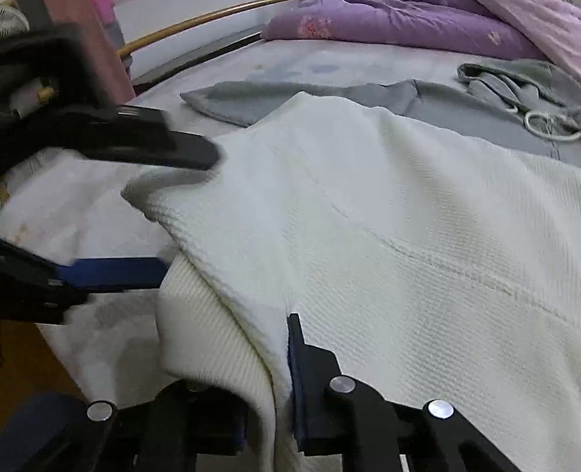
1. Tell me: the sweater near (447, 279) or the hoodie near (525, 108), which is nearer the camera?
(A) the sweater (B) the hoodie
A
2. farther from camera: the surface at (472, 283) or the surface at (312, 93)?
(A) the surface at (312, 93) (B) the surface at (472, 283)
A
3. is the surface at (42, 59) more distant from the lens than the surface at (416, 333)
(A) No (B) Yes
A
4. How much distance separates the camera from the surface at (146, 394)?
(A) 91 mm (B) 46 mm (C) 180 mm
C
